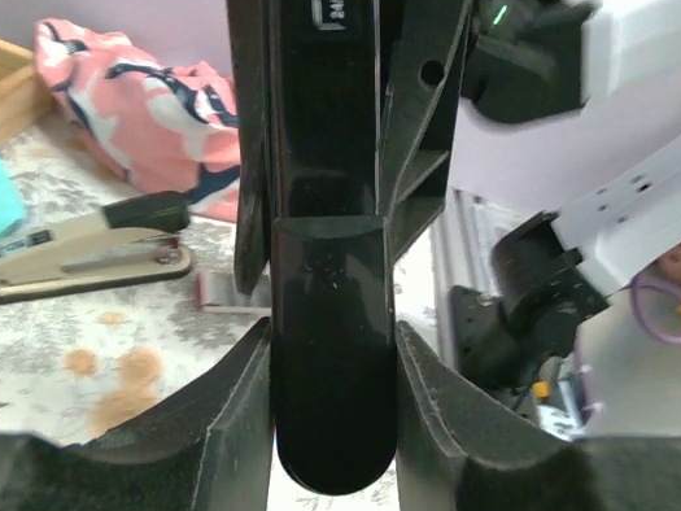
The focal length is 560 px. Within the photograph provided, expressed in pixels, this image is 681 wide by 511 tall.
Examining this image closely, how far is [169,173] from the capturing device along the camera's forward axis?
0.51 metres

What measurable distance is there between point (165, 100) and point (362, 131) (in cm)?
38.2

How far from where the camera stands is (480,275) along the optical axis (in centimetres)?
63.0

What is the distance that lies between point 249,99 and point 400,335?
0.349 ft

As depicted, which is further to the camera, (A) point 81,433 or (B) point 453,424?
(A) point 81,433

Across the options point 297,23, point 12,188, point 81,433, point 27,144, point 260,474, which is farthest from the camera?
point 27,144

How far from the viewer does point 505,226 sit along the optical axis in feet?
2.41

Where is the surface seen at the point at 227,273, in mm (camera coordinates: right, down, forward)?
(-98, 15, 489)

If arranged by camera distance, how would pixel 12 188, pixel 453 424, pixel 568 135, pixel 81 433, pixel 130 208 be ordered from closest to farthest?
pixel 453 424 → pixel 81 433 → pixel 130 208 → pixel 12 188 → pixel 568 135

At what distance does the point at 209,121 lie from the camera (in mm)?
466

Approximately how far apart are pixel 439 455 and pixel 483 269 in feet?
1.94

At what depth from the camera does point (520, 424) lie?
0.259 feet

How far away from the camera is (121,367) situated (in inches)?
15.59

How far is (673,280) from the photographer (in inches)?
29.88

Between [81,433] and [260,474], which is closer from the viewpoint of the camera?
[260,474]

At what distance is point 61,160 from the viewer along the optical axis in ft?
1.78

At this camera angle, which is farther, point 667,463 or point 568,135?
point 568,135

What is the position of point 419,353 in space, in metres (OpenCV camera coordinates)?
(0.016, 0.020, 0.114)

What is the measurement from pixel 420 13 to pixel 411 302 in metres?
0.40

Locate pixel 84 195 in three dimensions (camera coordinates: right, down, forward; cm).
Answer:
(-23.7, -5.6, 51.7)

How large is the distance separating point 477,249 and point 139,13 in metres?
0.48

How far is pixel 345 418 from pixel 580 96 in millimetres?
250

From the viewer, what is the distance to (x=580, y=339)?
0.59 meters
